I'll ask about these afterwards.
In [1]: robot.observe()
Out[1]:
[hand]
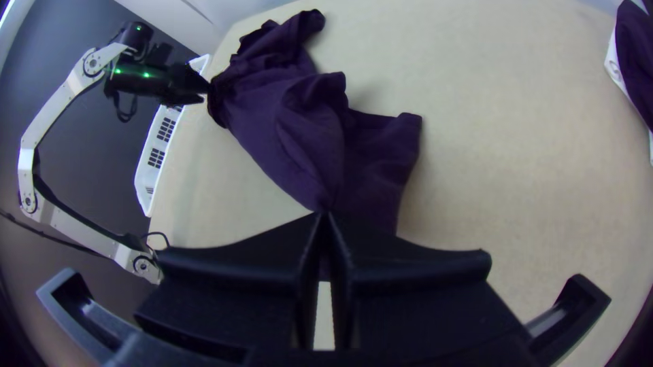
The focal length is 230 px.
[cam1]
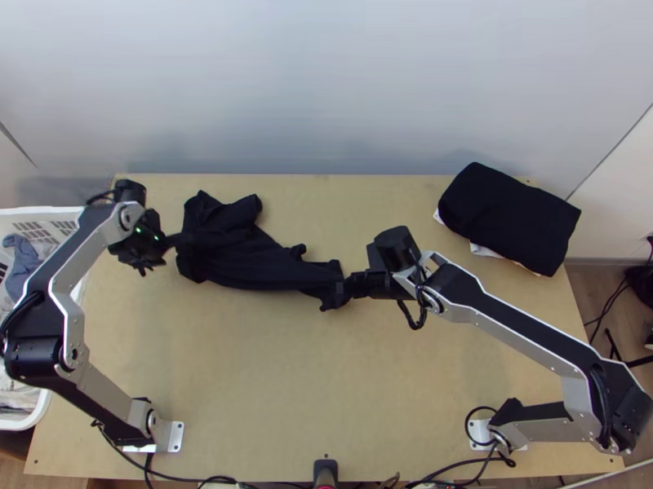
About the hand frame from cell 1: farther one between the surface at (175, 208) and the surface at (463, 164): the surface at (175, 208)
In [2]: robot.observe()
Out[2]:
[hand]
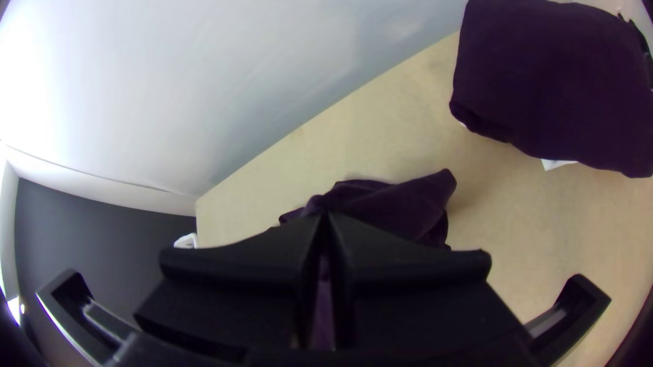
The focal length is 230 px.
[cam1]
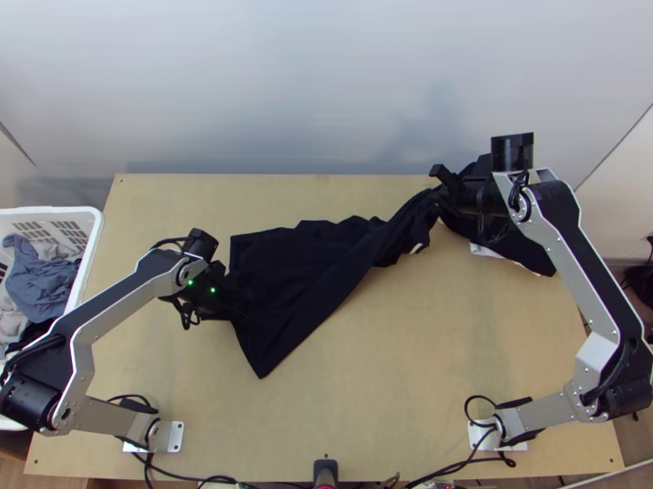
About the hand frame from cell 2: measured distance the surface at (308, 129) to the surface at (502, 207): 37.8 centimeters
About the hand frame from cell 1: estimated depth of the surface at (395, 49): 28.2 centimeters
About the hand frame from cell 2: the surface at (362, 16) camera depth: 40.1 centimeters
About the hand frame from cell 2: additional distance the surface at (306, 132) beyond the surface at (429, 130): 16.1 centimeters
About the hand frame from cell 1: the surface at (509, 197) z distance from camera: 16.6 centimeters
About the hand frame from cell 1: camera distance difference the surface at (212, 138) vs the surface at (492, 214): 28.0 centimeters
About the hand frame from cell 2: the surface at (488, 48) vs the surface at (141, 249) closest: the surface at (488, 48)
